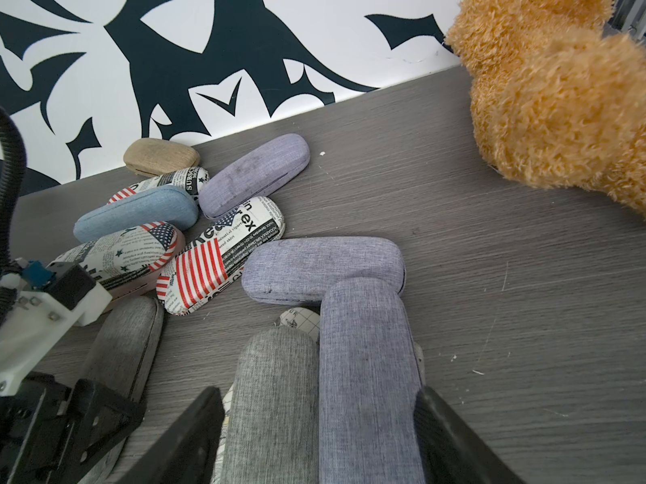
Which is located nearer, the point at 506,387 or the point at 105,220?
the point at 506,387

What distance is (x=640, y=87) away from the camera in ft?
0.409

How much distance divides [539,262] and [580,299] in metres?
0.036

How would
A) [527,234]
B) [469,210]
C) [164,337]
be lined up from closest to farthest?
[527,234] < [469,210] < [164,337]

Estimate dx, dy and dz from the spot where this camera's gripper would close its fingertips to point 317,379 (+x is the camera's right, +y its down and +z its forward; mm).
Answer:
(-4, 33, 83)

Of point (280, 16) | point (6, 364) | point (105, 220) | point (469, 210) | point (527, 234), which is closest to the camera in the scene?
point (6, 364)

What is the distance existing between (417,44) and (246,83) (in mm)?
273

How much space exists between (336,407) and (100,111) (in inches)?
23.53

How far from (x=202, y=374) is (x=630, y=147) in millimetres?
387

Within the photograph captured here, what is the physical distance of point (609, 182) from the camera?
0.204m

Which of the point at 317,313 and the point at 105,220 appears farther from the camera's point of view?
the point at 105,220

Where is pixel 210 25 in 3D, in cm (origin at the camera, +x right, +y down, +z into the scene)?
(-16.2, -29.0, 39.1)

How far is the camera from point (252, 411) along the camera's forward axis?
0.532 ft

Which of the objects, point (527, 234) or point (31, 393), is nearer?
point (31, 393)

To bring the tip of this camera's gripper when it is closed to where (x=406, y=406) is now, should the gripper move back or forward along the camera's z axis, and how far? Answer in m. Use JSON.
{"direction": "forward", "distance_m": 0.057}

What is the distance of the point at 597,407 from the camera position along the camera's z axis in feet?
0.579

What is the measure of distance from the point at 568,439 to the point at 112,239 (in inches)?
16.71

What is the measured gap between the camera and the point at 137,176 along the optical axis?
48.8cm

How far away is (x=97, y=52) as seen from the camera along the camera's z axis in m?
0.412

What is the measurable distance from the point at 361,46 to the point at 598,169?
370 mm

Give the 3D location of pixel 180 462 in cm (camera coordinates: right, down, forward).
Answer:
(-3.5, 5.0, 6.5)

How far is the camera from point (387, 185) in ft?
1.060

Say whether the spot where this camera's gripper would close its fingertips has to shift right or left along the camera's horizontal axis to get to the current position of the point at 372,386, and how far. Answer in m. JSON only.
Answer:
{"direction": "right", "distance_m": 0.028}

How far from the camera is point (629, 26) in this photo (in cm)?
37.3

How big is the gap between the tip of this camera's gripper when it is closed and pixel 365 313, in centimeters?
9.3

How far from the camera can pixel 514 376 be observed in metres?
0.197

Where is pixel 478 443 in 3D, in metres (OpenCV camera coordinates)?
(0.039, 0.047, 0.068)
